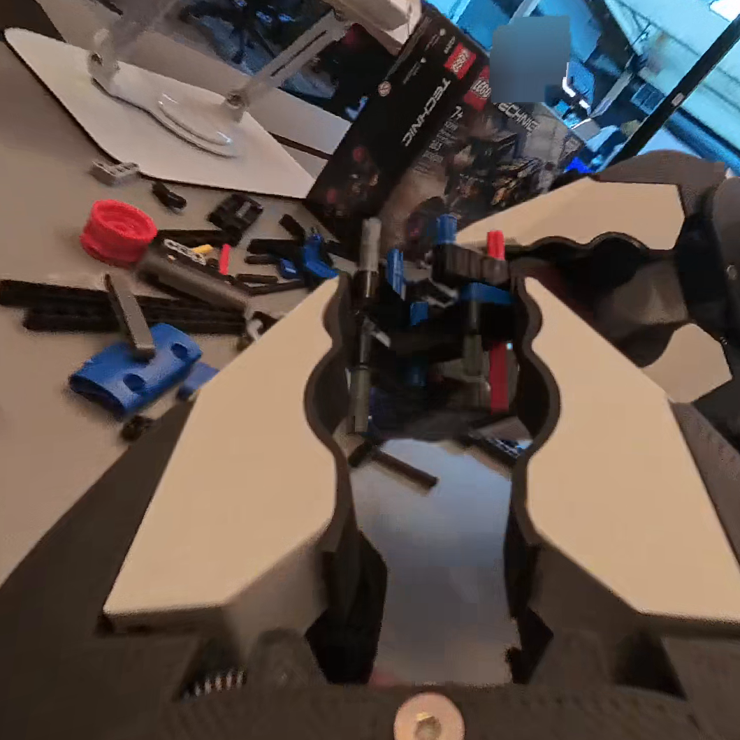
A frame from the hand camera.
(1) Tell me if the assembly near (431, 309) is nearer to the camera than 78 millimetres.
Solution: nope
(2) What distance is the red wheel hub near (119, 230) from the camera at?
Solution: 303 millimetres
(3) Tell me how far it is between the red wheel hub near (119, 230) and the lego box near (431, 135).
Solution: 244 millimetres
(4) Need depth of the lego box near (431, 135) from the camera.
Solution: 429 millimetres
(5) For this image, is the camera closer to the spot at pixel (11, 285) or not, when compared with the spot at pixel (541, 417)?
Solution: nope
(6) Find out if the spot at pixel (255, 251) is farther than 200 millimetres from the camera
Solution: yep
